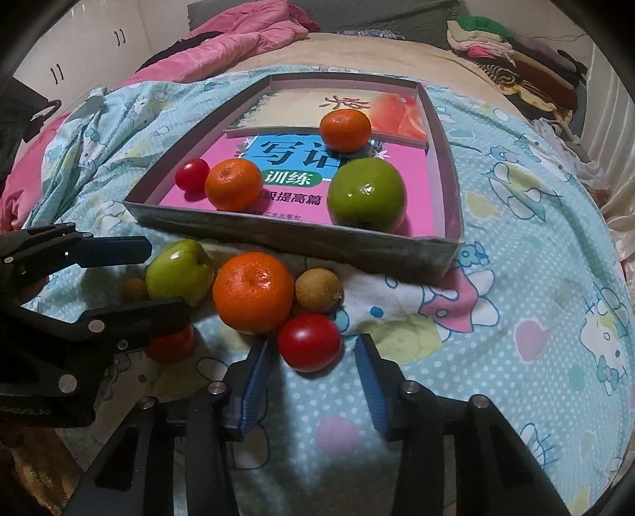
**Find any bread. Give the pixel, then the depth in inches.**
not in this picture

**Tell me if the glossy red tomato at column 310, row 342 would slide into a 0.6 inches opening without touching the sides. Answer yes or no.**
no

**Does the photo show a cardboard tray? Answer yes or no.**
yes

